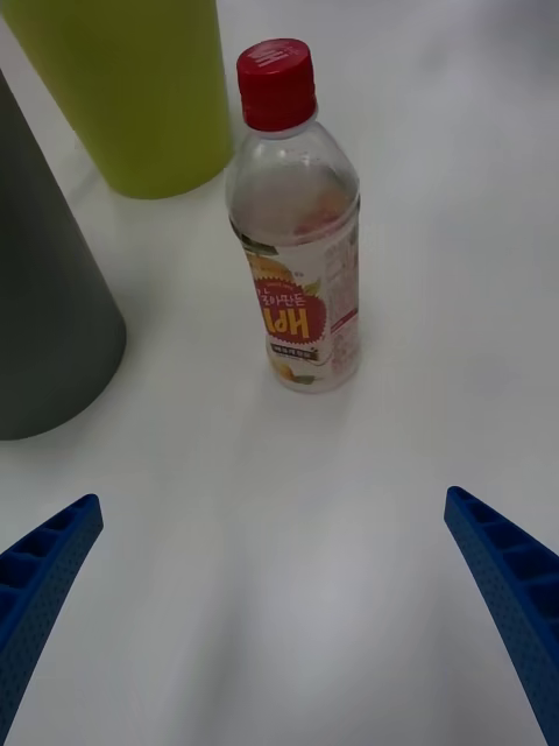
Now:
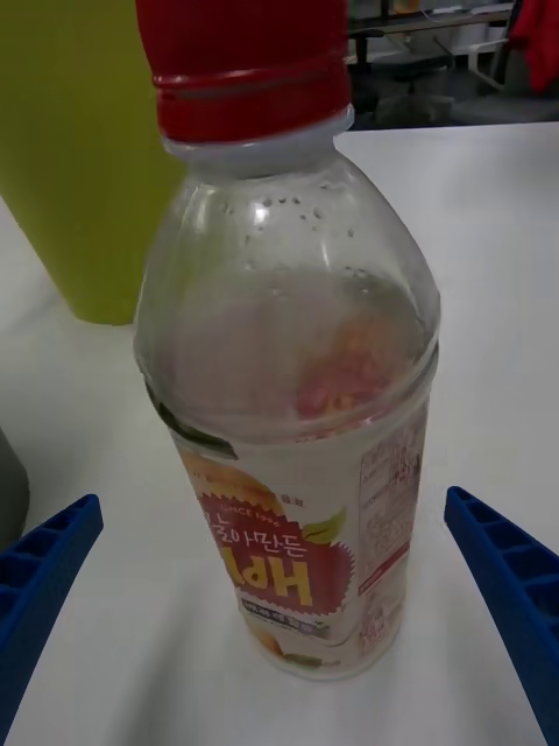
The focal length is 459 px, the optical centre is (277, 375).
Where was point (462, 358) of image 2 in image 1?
[411, 212]
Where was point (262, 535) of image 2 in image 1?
[285, 296]
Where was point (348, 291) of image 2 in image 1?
[318, 183]
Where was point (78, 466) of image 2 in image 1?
[150, 300]
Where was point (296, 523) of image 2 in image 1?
[300, 286]
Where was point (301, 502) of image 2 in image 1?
[302, 274]
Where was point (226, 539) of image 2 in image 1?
[267, 303]
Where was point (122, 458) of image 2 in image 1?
[179, 293]
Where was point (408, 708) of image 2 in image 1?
[359, 401]
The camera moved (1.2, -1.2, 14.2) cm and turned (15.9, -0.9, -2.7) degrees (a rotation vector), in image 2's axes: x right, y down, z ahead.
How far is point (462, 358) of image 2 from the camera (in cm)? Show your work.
In image 1: (411, 212)
Lens distortion: small
Corrected for the turn = (411, 212) rotated by (-15.9, 0.9, 2.7) degrees = (416, 351)
Shift in x = 416 - 462 = -46 px
Pixels from centre = 416 - 277 = 139 px
Depth = (focal length · move right - pixels from centre · move ahead) / shift = (459 · 1.2 - 139 · 14.2) / (-46) = (550.8 - 1973.8) / (-46) = -1423 / (-46) = 30.9 cm
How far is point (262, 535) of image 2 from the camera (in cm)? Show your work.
In image 1: (285, 296)
Lens distortion: small
Corrected for the turn = (285, 296) rotated by (-15.9, 0.9, 2.7) degrees = (293, 425)
Shift in y = 425 - 535 = -110 px
Pixels from centre = 425 - 375 = 50 px
Depth = (focal length · move down - pixels from centre · move ahead) / shift = (459 · (-1.2) - 50 · 14.2) / (-110) = (-550.8 - 710) / (-110) = -1260.8 / (-110) = 11.5 cm
